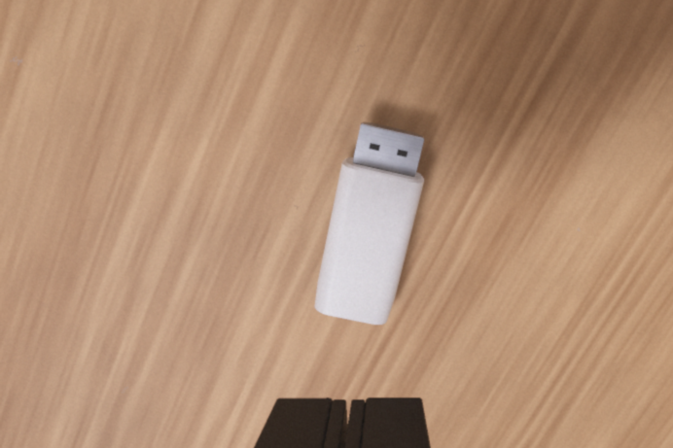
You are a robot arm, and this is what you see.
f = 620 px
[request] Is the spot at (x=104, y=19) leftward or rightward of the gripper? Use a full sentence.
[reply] Relative to the end effector, the spot at (x=104, y=19) falls on the left.
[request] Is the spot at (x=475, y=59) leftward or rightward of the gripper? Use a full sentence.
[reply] Relative to the end effector, the spot at (x=475, y=59) falls on the right.
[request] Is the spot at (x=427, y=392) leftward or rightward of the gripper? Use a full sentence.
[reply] Relative to the end effector, the spot at (x=427, y=392) falls on the right.
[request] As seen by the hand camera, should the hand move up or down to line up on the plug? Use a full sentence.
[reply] For the fingers to point right at the plug, the wrist-cam view says move up.
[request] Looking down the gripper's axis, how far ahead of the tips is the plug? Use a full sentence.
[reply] Ignoring sideways offset, the plug is ahead of the fingertips along the gripper's axis by 0.052 metres.
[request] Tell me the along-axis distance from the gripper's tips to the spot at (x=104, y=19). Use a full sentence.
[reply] The approach-axis offset between the TCP and the spot at (x=104, y=19) is 0.063 metres.
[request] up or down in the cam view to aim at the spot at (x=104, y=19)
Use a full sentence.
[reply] To point straight at the spot at (x=104, y=19), the robot's hand shifts in its camera picture up.
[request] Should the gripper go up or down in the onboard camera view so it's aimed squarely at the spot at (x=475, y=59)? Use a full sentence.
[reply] Seen from the hand camera, aiming at the spot at (x=475, y=59) calls for a shift up.
